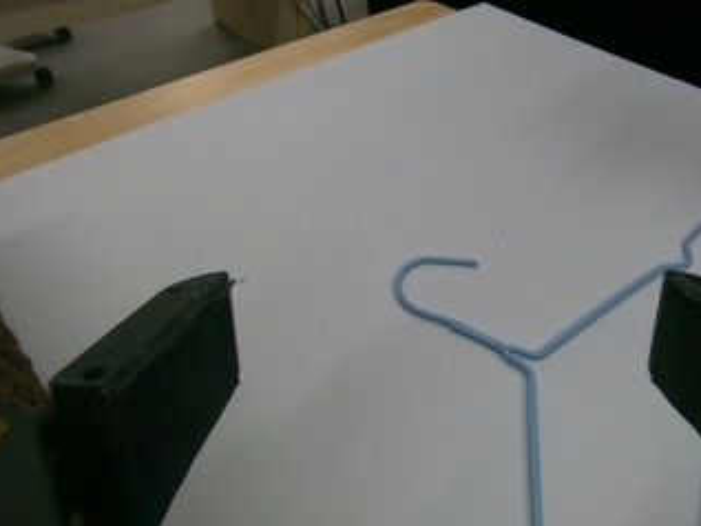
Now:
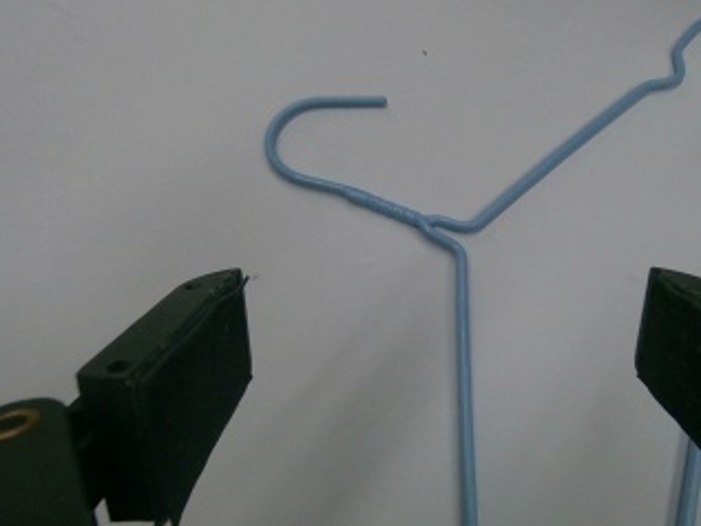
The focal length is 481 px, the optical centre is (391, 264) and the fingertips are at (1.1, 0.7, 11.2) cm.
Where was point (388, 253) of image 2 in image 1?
[476, 369]
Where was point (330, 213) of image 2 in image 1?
[437, 337]
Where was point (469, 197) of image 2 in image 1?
[537, 334]
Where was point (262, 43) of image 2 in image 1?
[391, 215]
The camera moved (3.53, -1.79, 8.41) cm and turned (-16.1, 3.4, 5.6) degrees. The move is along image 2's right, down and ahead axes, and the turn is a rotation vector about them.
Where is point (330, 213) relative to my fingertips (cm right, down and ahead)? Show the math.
In image 1: (437, 337)
Lens distortion: small
Corrected for the turn = (437, 337) rotated by (16.1, -3.4, -5.6) degrees = (408, 198)
Shift in x = 408 - 330 = 78 px
Pixels from centre = 408 - 391 = 17 px
Depth = (focal length * move right - pixels from centre * move ahead) / shift = (481 * 3.53 - 17 * 8.41) / 78 = (1697.93 - 142.97) / 78 = 1554.96 / 78 = 19.9 cm
Right of the camera = (x - centre x) * depth / focal length = (330 - 391) * 19.9 / 481 = -2.5 cm
Down from the camera = (y - centre y) * depth / focal length = (213 - 264) * 19.9 / 481 = -2.1 cm
From the fingertips = (right, down, depth) - fingertips = (-2.5, -2.1, 19.9) - (1.1, 0.7, 11.2) = (-3.6, -2.8, 8.7) cm
Between the fingers? no
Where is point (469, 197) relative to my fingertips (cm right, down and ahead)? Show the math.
In image 1: (537, 334)
Lens distortion: small
Corrected for the turn = (537, 334) rotated by (16.1, -3.4, -5.6) degrees = (506, 185)
Shift in x = 506 - 469 = 37 px
Pixels from centre = 506 - 391 = 115 px
Depth = (focal length * move right - pixels from centre * move ahead) / shift = (481 * 3.53 - 115 * 8.41) / 37 = (1697.93 - 967.15) / 37 = 730.78 / 37 = 19.8 cm
Right of the camera = (x - centre x) * depth / focal length = (469 - 391) * 19.8 / 481 = 3.2 cm
Down from the camera = (y - centre y) * depth / focal length = (197 - 264) * 19.8 / 481 = -2.8 cm
From the fingertips = (right, down, depth) - fingertips = (3.2, -2.8, 19.8) - (1.1, 0.7, 11.2) = (2.1, -3.5, 8.6) cm
Between the fingers? no
